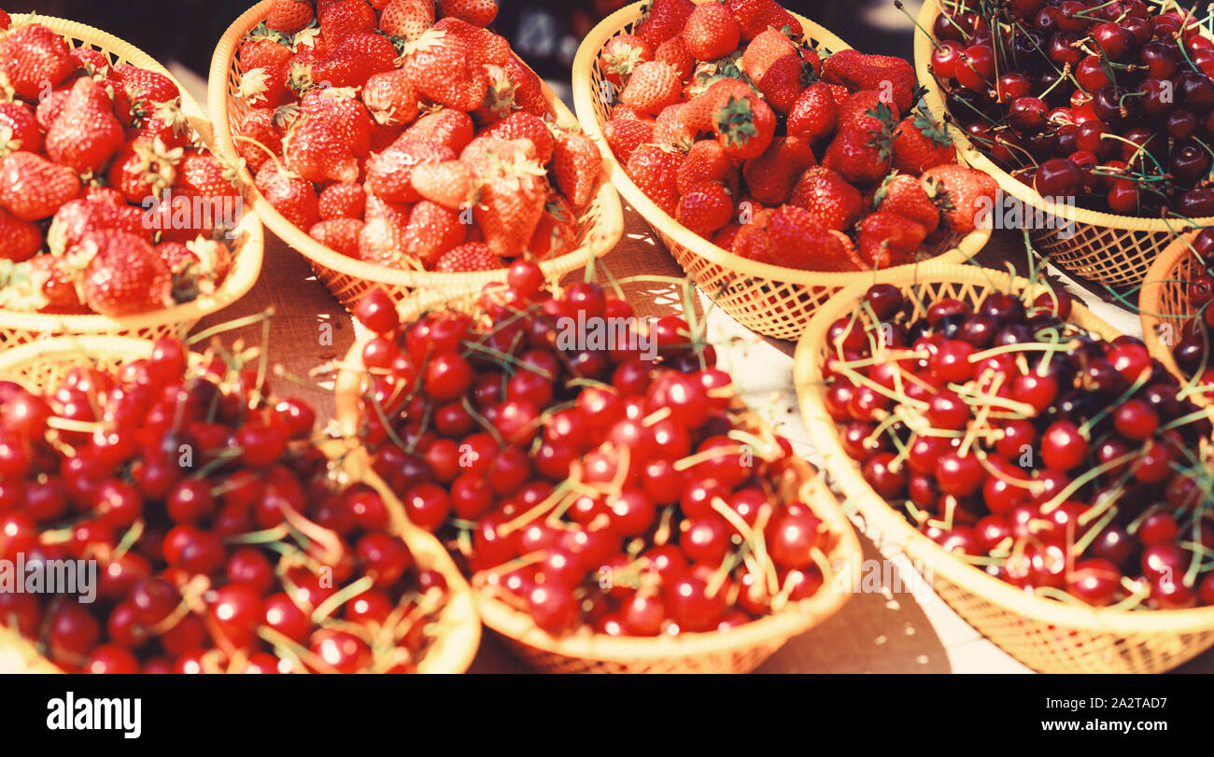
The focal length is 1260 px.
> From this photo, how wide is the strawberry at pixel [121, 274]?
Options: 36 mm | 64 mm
36 mm
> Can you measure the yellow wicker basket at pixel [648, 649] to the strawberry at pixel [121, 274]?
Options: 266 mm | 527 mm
266 mm
